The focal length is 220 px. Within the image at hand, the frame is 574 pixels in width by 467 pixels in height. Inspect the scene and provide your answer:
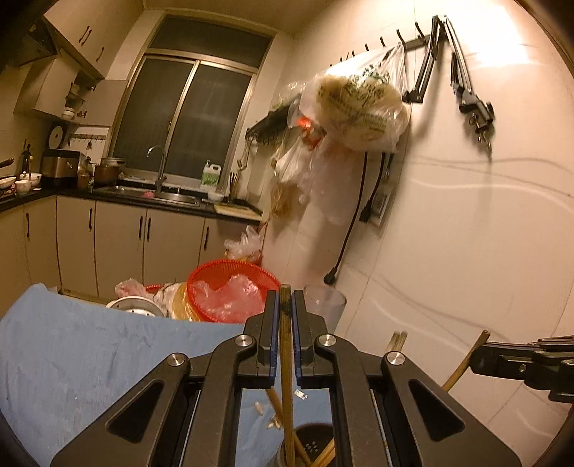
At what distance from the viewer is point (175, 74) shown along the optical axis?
133.6 centimetres

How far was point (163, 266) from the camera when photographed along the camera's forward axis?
1.214 m

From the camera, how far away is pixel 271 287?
0.780 meters

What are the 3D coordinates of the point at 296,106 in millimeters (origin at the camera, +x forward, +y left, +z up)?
(696, -39, 480)

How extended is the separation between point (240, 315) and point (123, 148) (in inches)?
70.12

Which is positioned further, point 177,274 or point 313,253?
point 177,274

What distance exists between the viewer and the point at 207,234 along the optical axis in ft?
4.143

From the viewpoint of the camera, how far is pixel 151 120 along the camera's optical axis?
140.5cm

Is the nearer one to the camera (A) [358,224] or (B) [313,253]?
(A) [358,224]

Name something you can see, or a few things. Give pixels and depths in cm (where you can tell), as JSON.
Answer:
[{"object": "red basket", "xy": [233, 291], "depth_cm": 64.4}, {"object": "cup", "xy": [314, 439]}]

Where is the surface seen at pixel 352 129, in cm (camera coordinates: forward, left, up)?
(43.3, -14.8, 24.5)

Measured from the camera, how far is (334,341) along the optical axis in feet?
0.254

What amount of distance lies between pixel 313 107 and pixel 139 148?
1677 millimetres

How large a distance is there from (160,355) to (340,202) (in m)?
0.538

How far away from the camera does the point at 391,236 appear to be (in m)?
0.470

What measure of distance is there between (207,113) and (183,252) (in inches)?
47.58

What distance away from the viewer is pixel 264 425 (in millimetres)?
221
